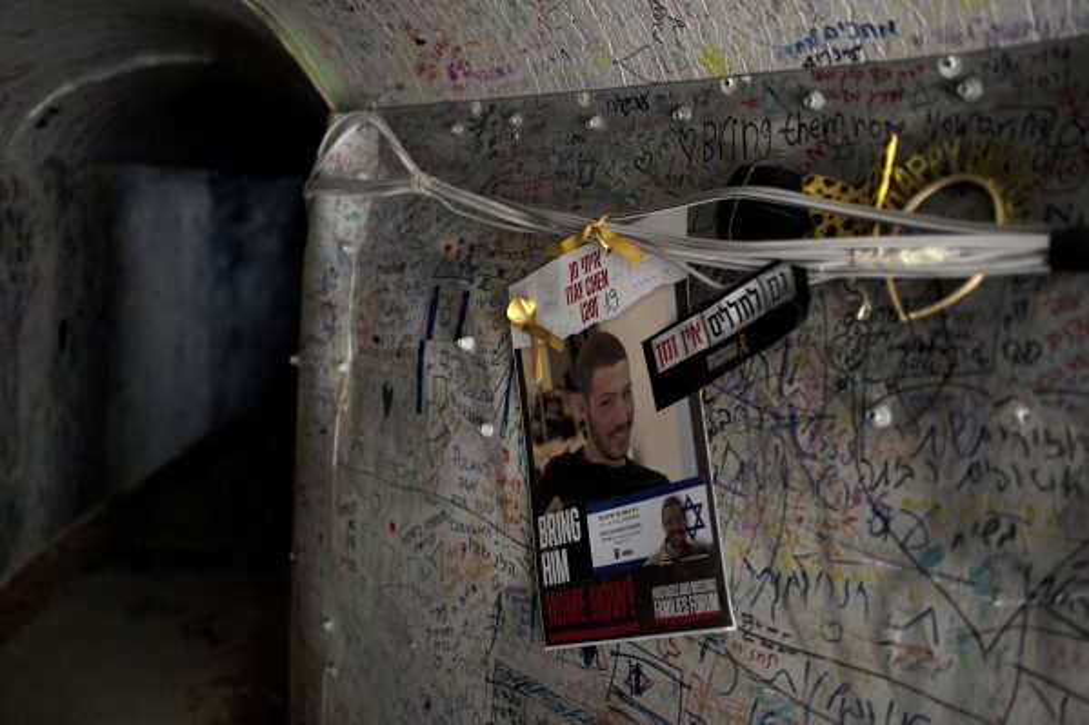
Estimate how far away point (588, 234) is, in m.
2.399
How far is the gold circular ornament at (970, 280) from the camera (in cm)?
186.7
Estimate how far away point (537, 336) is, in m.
2.689
